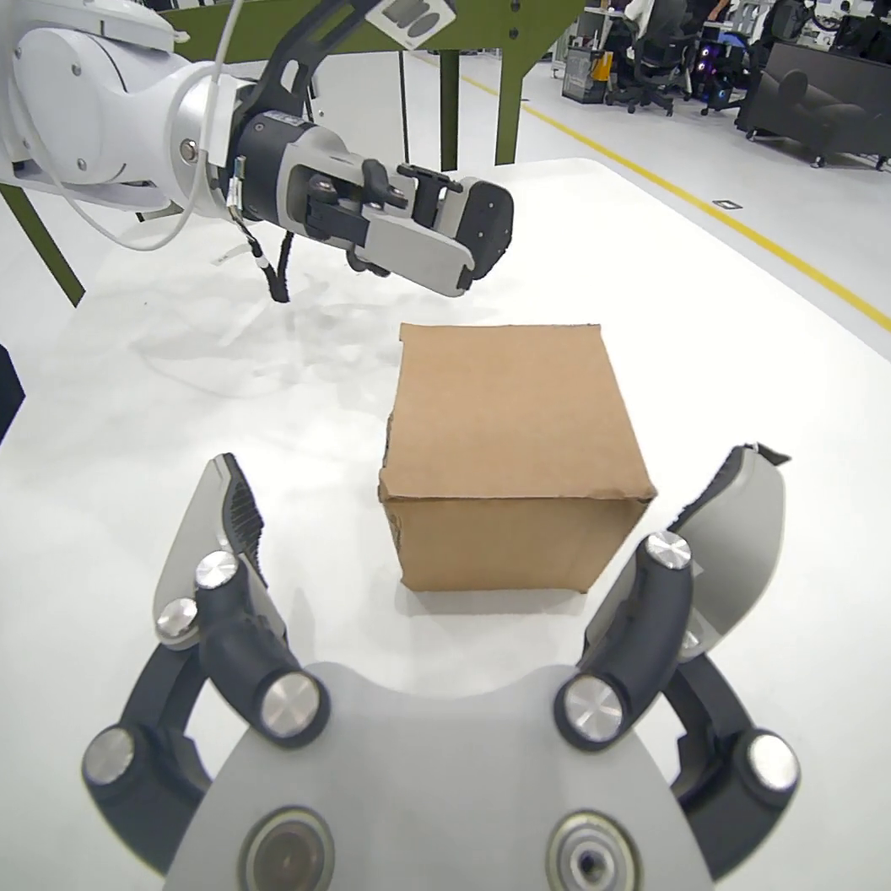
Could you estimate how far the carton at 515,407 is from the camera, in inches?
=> Roughly 5.4 inches.
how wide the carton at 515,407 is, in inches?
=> 3.1 inches or so.
